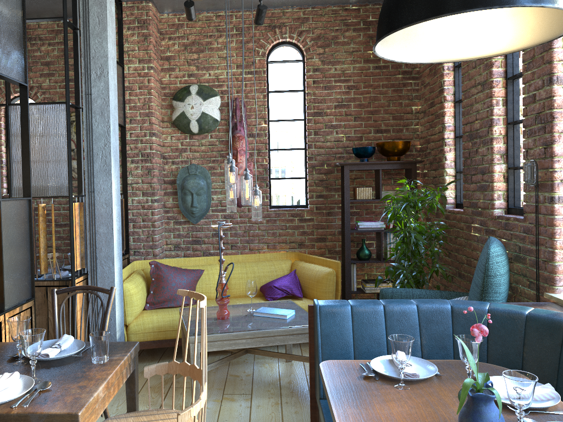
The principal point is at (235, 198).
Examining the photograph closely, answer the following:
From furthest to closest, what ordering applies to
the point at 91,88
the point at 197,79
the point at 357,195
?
the point at 197,79 > the point at 357,195 > the point at 91,88

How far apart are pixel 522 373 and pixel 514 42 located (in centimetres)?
105

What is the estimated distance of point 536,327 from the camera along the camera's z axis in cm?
227

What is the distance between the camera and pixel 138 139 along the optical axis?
15.8ft

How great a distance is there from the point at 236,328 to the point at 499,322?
1578 millimetres

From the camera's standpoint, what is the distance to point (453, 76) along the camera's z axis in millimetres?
4296

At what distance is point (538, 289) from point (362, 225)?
2.01 metres

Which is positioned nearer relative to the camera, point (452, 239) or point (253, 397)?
point (253, 397)

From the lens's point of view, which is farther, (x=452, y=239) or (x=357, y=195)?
(x=357, y=195)

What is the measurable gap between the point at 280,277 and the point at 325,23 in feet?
8.70

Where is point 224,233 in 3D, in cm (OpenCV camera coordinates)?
(-12, 37, 514)

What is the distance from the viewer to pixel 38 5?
4.84m

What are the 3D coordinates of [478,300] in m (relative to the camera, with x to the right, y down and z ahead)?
(1.39, 0.58, 2.77)

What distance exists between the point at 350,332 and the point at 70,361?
4.52ft

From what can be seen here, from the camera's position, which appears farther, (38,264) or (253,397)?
(38,264)

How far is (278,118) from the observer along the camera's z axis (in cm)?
520

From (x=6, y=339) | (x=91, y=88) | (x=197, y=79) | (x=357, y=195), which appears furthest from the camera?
(x=197, y=79)

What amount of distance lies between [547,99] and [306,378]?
245 cm

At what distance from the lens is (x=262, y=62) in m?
5.07

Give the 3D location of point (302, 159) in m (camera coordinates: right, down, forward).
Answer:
(0.71, -0.42, 5.20)

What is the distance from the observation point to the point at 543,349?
2226 millimetres

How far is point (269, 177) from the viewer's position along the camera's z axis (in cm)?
518

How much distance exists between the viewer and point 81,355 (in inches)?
84.6
